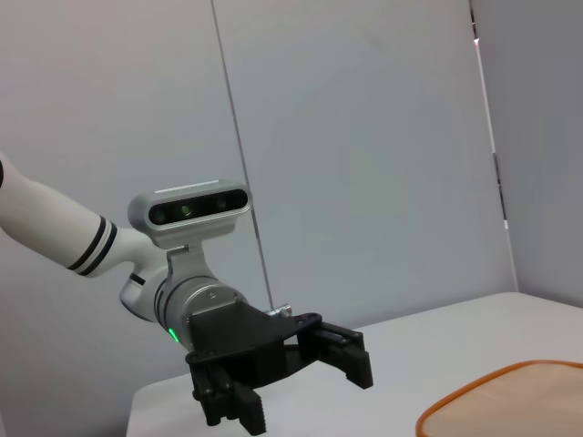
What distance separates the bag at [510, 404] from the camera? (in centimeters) 53.2 centimetres
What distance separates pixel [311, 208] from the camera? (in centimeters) 86.2 centimetres
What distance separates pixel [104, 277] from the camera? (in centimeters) 79.5 centimetres
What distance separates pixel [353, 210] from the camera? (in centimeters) 87.8 centimetres
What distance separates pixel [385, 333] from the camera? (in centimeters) 83.9 centimetres
